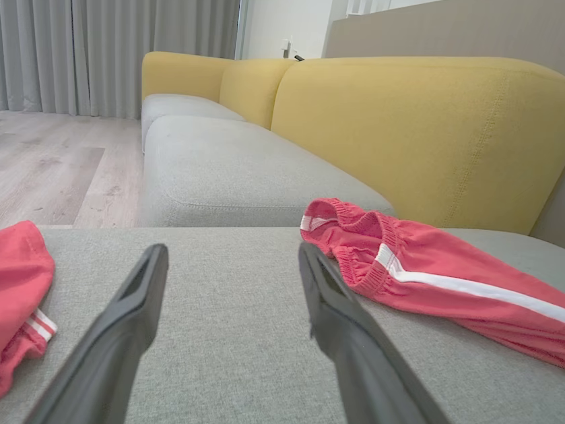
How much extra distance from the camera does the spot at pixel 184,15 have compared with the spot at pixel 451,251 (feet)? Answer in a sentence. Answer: The range offset of the spot at pixel 184,15 beyond the spot at pixel 451,251 is 9.2 feet.
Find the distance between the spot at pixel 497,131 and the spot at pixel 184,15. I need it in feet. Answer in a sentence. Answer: The distance separating the spot at pixel 497,131 and the spot at pixel 184,15 is roughly 10.9 feet.
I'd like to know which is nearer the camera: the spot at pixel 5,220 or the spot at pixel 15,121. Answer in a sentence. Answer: Between the spot at pixel 15,121 and the spot at pixel 5,220, the nearer to the camera turns out to be the spot at pixel 5,220.
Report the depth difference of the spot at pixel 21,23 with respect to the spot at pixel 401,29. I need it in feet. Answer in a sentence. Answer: The camera's distance to the spot at pixel 21,23 is greater than its distance to the spot at pixel 401,29 by 4.2 feet.
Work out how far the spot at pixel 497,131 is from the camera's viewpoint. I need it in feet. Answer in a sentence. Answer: The camera sees the spot at pixel 497,131 at a depth of 2.4 feet.
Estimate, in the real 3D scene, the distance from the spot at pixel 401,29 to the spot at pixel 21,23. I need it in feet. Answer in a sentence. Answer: The real-world distance between the spot at pixel 401,29 and the spot at pixel 21,23 is approximately 10.6 feet.
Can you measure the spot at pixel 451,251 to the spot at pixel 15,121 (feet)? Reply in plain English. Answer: Straight-line distance, the spot at pixel 451,251 to the spot at pixel 15,121: 10.7 feet.
